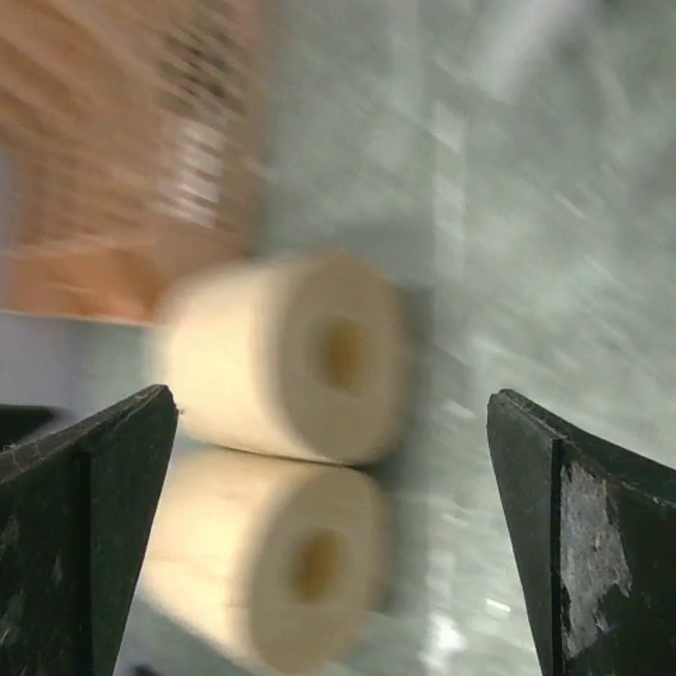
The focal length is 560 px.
Sideways distance, fingertips to the white roll at 265,559, in m? Reply in plain English.
0.040 metres left.
Find the distance between the white roll at 265,559 and the camera. Use m. Reply in plain English.
It's roughly 0.275 metres from the lens.
